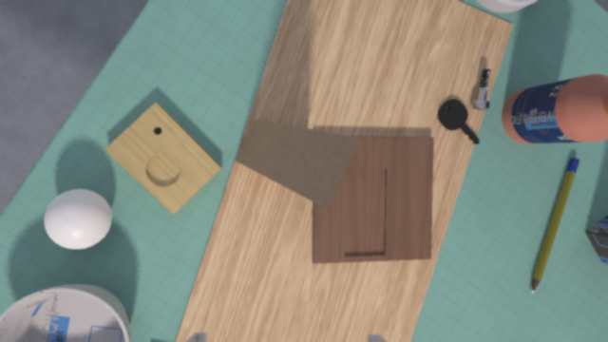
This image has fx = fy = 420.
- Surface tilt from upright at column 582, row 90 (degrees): 32
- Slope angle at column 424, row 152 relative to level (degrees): 0
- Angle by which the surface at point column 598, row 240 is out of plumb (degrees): 0
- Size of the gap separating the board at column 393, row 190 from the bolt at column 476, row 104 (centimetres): 5.0
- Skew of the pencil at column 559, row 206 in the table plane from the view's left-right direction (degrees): 72
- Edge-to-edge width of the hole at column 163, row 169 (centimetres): 2.9
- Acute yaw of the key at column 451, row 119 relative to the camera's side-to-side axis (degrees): 46
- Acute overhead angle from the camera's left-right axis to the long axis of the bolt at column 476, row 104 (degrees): 81
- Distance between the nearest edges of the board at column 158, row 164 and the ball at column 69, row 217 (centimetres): 2.8
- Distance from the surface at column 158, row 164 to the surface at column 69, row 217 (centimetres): 7.8
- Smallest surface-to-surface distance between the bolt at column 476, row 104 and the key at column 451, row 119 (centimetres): 0.5
